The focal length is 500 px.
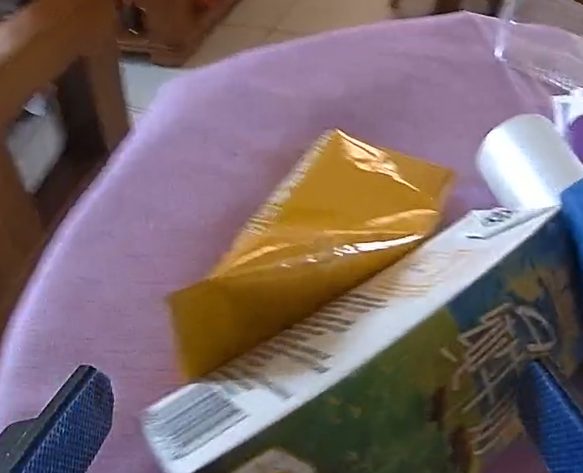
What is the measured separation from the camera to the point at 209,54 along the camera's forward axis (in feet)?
5.450

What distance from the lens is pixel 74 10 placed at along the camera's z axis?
28.29 inches

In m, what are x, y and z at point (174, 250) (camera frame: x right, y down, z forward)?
(-0.040, 0.005, 0.167)

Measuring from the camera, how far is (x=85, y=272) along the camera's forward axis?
0.160 m

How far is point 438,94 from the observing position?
234mm

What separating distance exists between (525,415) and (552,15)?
24.6cm

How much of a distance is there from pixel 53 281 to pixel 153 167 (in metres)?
0.063

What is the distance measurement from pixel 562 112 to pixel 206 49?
163.9cm

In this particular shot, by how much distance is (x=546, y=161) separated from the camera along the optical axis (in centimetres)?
15.5

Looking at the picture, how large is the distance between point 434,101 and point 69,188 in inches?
31.54

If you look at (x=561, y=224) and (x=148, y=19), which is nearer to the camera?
(x=561, y=224)

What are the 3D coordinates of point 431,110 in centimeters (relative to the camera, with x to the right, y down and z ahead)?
(6.6, -6.0, 22.6)

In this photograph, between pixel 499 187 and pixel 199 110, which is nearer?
pixel 499 187

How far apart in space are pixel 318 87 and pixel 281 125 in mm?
34

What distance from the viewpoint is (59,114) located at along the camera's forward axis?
2.900 ft

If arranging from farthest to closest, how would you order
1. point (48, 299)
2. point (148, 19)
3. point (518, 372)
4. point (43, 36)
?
1. point (148, 19)
2. point (43, 36)
3. point (48, 299)
4. point (518, 372)

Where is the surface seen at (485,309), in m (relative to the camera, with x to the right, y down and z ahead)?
(0.040, 0.015, 0.098)

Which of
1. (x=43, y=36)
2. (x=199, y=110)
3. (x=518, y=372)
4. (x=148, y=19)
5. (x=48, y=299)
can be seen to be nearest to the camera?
(x=518, y=372)

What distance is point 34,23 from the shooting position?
2.222ft

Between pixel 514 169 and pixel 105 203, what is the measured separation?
150mm

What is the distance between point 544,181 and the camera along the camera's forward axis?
152mm

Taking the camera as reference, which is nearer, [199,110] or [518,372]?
[518,372]

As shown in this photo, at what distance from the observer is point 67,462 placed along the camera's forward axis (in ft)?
0.287
